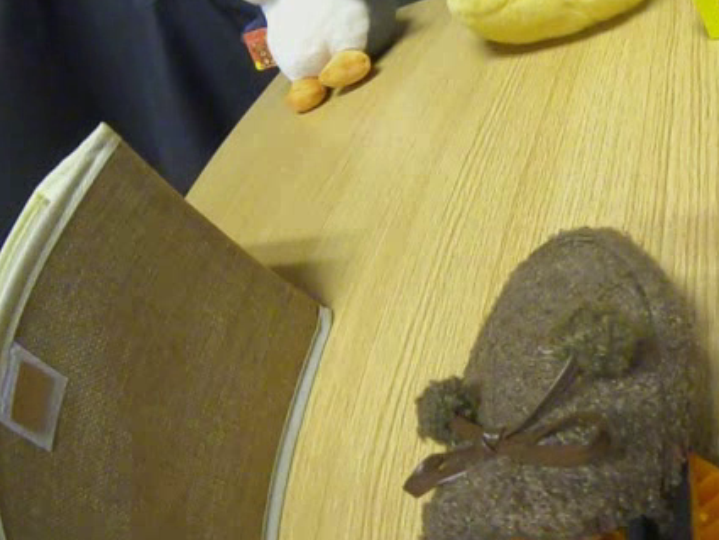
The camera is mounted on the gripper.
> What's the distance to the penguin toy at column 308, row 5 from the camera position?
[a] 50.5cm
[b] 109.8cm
a
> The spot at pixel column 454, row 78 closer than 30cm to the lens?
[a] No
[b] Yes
a
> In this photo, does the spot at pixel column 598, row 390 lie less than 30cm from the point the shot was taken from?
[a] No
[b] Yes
b
